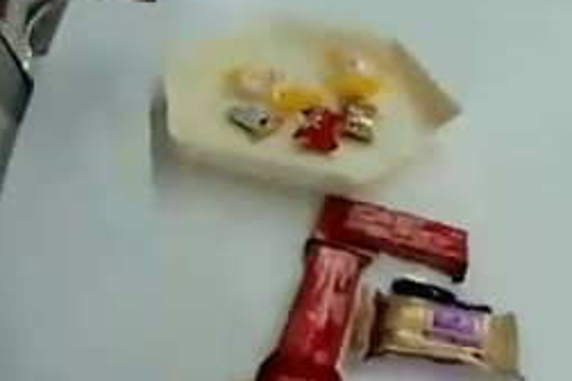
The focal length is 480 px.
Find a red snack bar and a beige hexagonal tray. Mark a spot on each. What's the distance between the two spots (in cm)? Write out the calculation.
Red snack bar: pixel (357, 225), depth ≈ 25.8 cm
Beige hexagonal tray: pixel (291, 46), depth ≈ 39.6 cm
Difference in the image plane ≈ 17.0 cm
Depth difference = 39.6 - 25.8 = 13.8 cm
Straight-line distance = √(difference in the image plane² + depth difference²) = √(17.0² + 13.8²) = 21.9 cm
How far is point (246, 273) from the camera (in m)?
0.251
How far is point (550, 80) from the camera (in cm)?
42.7
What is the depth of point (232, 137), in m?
0.319
